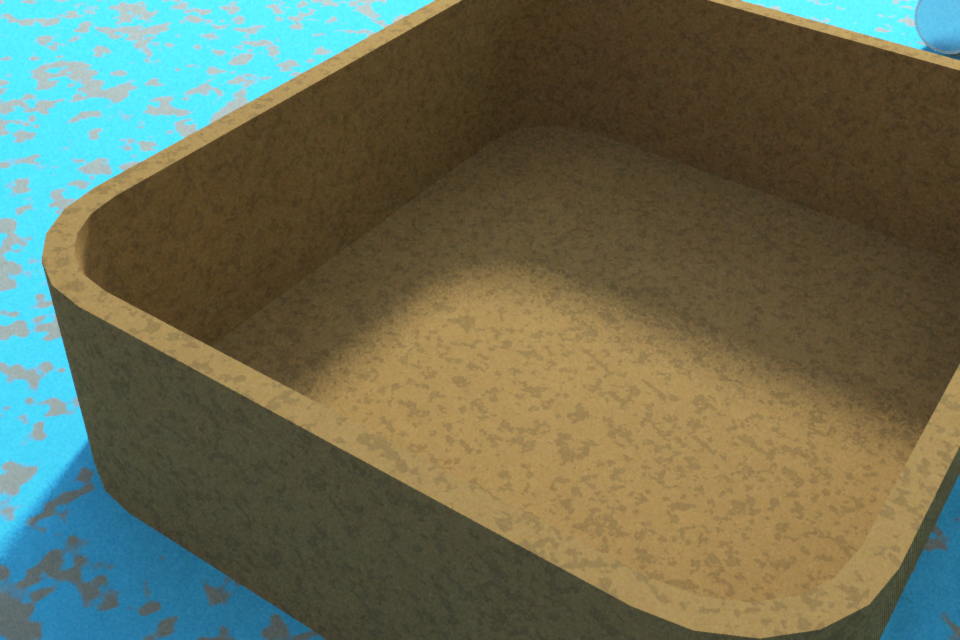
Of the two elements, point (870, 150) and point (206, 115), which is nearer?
point (870, 150)

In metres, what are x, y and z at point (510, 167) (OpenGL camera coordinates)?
(0.012, 0.058, -0.431)

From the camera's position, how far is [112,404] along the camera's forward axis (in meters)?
0.27

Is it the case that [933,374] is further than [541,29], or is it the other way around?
[541,29]

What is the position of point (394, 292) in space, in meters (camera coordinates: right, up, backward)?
(-0.028, 0.009, -0.368)

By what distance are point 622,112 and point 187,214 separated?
19.2 centimetres

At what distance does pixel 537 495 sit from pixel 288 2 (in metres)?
0.34

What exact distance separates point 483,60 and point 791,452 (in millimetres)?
186

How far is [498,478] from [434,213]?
0.423ft

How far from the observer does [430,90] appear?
0.39 metres

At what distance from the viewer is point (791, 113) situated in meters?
0.40

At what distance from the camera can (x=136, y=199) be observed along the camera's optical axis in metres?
0.29

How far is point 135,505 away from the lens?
0.958ft

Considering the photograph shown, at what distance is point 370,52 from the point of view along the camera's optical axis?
0.36m

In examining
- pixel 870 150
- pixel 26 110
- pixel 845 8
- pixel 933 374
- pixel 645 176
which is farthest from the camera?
pixel 845 8

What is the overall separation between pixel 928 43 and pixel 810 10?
6.0 cm

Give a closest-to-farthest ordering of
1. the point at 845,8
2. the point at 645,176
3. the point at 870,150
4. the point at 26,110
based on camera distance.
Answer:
the point at 870,150
the point at 645,176
the point at 26,110
the point at 845,8

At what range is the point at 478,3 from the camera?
15.70 inches

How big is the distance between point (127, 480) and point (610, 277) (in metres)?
0.17

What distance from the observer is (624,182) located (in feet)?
1.39

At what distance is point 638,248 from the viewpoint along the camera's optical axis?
39.2 cm

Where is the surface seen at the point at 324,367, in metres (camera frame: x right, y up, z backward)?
(-0.046, -0.014, -0.339)
